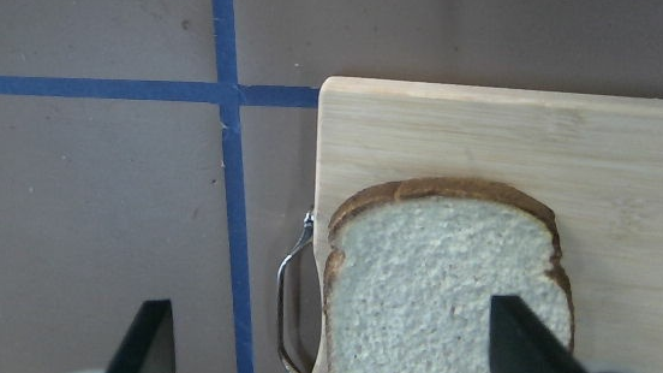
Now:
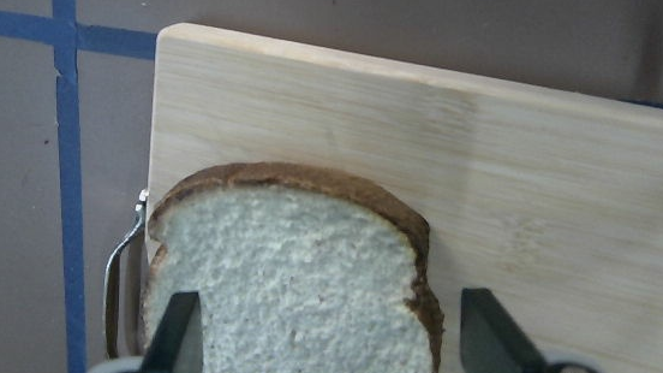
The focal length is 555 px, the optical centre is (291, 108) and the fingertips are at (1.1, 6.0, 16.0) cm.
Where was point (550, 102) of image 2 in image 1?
[642, 109]
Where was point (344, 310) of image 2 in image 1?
[495, 285]
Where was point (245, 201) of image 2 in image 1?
[409, 211]
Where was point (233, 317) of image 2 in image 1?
[402, 302]
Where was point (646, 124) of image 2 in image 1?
out of view
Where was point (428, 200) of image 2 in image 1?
[551, 193]
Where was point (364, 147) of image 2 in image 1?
[496, 158]
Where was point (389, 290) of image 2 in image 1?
[531, 265]
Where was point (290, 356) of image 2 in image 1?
[451, 327]
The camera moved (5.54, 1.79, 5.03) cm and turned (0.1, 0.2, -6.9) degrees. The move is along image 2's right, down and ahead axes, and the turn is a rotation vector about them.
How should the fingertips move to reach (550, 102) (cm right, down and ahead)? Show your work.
In image 1: (642, 109)
Lens distortion: small
With the camera's turn undone = (642, 109) rotated by (-0.1, -0.2, 6.9) degrees = (637, 152)
Shift in x = 637 - 550 = 87 px
Pixels from centre = 637 - 291 = 346 px
Depth = (focal length * move right - pixels from centre * move ahead) / shift = (555 * 5.54 - 346 * 5.03) / 87 = (3074.7 - 1740.38) / 87 = 1334.32 / 87 = 15.3 cm
Right of the camera = (x - centre x) * depth / focal length = (550 - 291) * 15.3 / 555 = 7.1 cm
Down from the camera = (y - centre y) * depth / focal length = (102 - 108) * 15.3 / 555 = -0.2 cm
From the fingertips = (right, down, depth) - fingertips = (7.1, -0.2, 15.3) - (1.1, 6.0, 16.0) = (6.0, -6.2, -0.7) cm
Between the fingers? no
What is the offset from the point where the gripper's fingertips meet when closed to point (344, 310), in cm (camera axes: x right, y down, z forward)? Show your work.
In image 1: (495, 285)
Lens distortion: small
With the camera's turn undone = (495, 285) rotated by (-0.1, -0.2, 6.9) degrees = (470, 309)
Shift in x = 470 - 344 = 126 px
Pixels from centre = 470 - 291 = 179 px
Depth = (focal length * move right - pixels from centre * move ahead) / shift = (555 * 5.54 - 179 * 5.03) / 126 = (3074.7 - 900.37) / 126 = 2174.33 / 126 = 17.3 cm
Right of the camera = (x - centre x) * depth / focal length = (344 - 291) * 17.3 / 555 = 1.7 cm
Down from the camera = (y - centre y) * depth / focal length = (310 - 108) * 17.3 / 555 = 6.3 cm
From the fingertips = (right, down, depth) - fingertips = (1.7, 6.3, 17.3) - (1.1, 6.0, 16.0) = (0.6, 0.3, 1.3) cm
Between the fingers? maybe
